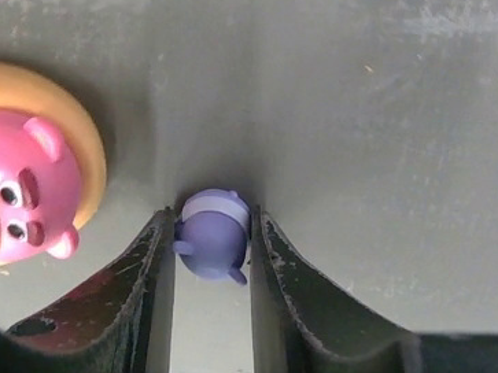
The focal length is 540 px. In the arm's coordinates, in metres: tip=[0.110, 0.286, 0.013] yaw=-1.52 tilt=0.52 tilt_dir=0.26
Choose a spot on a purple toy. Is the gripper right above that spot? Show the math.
Purple toy: at (216, 218)
Where the gripper would land: (215, 221)
Offset right in the image ≈ 0.001 m
Offset up in the image ≈ 0.006 m
Image right, in the arm's axes = (cos(yaw), sin(yaw)) = (cos(-1.52), sin(-1.52)) = (0.051, -0.999)
Image up, in the arm's axes = (-sin(yaw), cos(yaw)) = (0.999, 0.051)
Move = offset right × image right + offset up × image up = 0.001 × (0.051, -0.999) + 0.006 × (0.999, 0.051) = (0.006, -0.001) m
Target = tip + move = (0.110, 0.286) + (0.006, -0.001) = (0.116, 0.285) m
Distance to move = √(0.006² + (-0.001)²) = 0.006 m
Lined up (within 0.02 m)? 0.006 < 0.02, so yes
